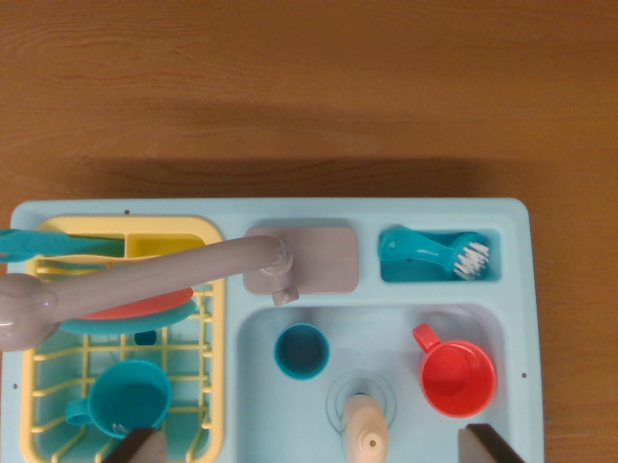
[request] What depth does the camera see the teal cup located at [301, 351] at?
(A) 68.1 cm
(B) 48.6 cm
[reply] (B)
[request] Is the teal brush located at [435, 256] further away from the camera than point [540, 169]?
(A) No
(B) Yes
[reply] (A)
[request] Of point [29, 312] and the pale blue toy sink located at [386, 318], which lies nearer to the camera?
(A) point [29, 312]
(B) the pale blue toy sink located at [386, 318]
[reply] (A)
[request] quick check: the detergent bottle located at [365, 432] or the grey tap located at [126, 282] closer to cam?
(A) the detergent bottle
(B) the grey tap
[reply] (B)
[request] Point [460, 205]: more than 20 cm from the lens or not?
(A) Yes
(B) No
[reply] (A)
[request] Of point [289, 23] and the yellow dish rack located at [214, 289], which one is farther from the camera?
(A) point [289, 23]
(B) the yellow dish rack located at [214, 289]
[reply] (A)
